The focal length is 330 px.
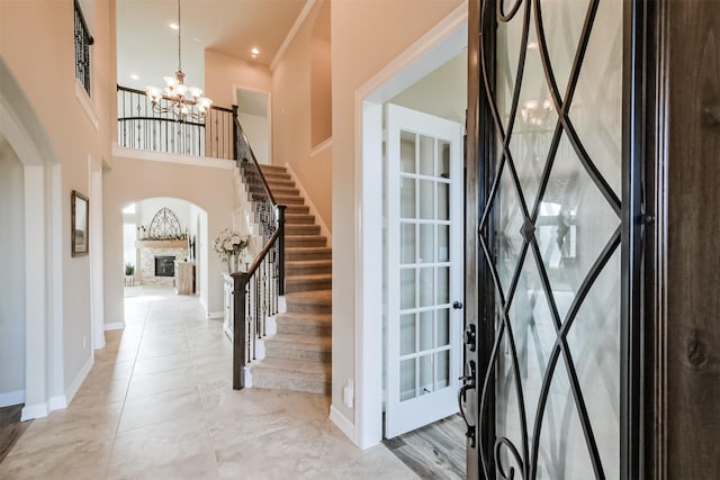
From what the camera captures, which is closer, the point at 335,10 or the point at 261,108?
the point at 335,10

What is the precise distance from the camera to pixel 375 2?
2074 mm

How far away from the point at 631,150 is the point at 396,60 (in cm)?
162

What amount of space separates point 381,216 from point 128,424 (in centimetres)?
259

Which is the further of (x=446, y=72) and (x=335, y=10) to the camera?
(x=446, y=72)

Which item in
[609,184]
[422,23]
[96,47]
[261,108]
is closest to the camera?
[609,184]

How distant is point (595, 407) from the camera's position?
2.30 ft

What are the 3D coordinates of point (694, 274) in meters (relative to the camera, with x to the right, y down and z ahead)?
(0.46, 0.05, 0.46)

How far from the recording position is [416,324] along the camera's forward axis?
2508 mm

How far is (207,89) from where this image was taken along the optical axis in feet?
24.7

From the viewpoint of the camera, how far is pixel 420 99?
296 centimetres

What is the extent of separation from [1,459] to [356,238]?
110 inches

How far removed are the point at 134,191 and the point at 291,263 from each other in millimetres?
3587

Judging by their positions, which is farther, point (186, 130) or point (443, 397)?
point (186, 130)

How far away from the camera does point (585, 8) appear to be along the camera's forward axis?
72cm

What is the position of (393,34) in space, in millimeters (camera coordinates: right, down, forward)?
(191, -1188, 1915)

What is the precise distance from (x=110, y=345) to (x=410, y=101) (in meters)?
5.09

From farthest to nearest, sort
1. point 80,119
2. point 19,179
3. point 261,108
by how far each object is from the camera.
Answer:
point 261,108 > point 80,119 > point 19,179

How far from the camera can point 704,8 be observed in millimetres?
446

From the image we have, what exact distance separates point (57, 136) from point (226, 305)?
3322 mm

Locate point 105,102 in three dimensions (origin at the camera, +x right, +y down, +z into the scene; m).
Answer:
(-3.90, -2.10, 5.07)

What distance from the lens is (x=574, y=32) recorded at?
740mm

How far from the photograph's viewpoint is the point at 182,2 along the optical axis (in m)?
6.03
